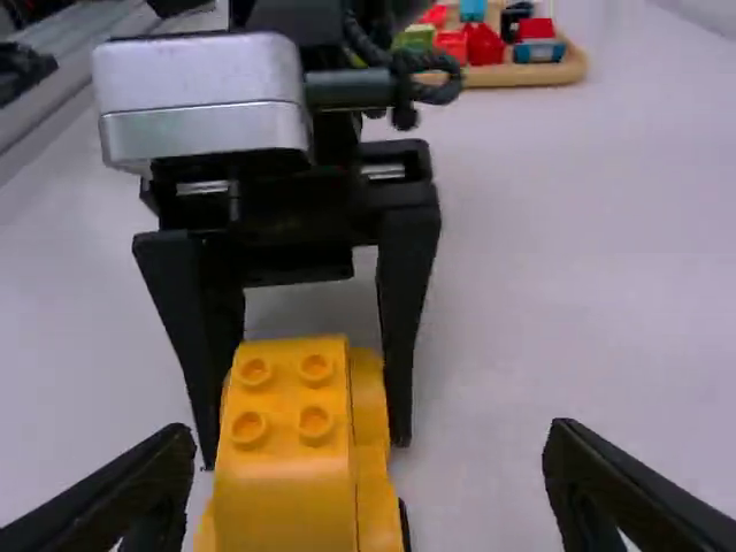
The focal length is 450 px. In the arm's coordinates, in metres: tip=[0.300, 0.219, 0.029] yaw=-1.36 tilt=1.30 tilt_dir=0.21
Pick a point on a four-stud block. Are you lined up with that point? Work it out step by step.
Four-stud block: pixel (293, 403)
Spot straight below the gripper: (378, 516)
Gap right in the picture ≈ -0.021 m
Gap up in the picture ≈ 0.020 m
Picture right, in the arm's axes = (cos(yaw), sin(yaw)) = (cos(-1.36), sin(-1.36)) = (0.209, -0.978)
Picture up, in the arm's axes = (-sin(yaw), cos(yaw)) = (0.978, 0.209)
Move = gap right × picture right + gap up × picture up = -0.021 × (0.209, -0.978) + 0.020 × (0.978, 0.209) = (0.015, 0.025) m
New position = tip + move = (0.300, 0.219) + (0.015, 0.025) = (0.315, 0.244) m
Length of the move = √(0.015² + 0.025²) = 0.029 m
Lined up (within 0.02 m)? 0.029 ≥ 0.02, so no
